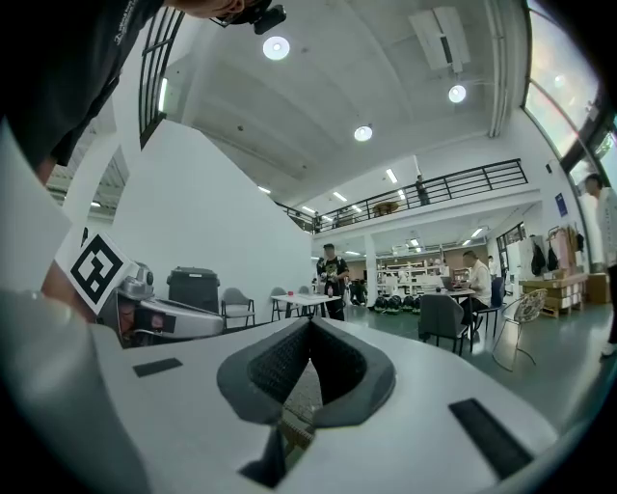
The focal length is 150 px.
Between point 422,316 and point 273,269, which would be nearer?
point 422,316

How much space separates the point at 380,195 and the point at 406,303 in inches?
131.01

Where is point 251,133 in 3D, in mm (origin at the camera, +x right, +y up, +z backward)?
(-2048, 3929, -4177)

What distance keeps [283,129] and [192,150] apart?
3.500m

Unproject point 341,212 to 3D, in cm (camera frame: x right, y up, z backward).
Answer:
(125.9, 129.2, -556.9)

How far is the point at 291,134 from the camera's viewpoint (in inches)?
170.58

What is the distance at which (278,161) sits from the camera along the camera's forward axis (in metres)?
5.530

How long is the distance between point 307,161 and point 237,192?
4202 mm

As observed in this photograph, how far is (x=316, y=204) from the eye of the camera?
7791 millimetres

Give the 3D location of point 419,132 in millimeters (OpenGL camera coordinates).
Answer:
(3467, 3559, -3240)

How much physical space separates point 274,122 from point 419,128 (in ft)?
15.349

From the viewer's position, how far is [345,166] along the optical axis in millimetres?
5101

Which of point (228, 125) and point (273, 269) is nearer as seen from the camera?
point (273, 269)

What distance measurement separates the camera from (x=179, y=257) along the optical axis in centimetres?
161.4

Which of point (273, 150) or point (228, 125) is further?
point (273, 150)

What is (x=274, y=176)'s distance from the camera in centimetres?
620.7

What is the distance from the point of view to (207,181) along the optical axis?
1.998 m

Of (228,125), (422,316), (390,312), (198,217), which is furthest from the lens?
(228,125)

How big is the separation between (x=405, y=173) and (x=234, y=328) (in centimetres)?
755.4

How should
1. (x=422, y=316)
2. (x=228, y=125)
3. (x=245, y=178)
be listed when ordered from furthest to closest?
(x=228, y=125)
(x=245, y=178)
(x=422, y=316)

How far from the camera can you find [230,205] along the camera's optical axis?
2304 millimetres

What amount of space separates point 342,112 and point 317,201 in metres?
4.428

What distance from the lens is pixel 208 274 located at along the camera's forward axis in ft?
4.637
